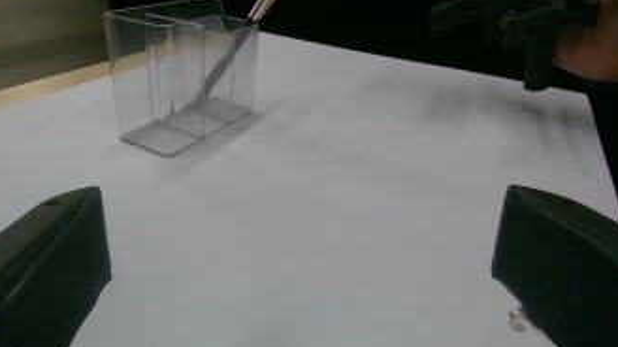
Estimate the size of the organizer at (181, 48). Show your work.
True size ≈ 12.6 cm
Edges: (178, 2), (195, 143)
Size in pixels = √((195 − 178)² + (143 − 2)²) = 142 px
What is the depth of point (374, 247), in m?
0.245
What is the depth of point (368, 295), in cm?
21.3
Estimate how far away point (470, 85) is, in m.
0.524
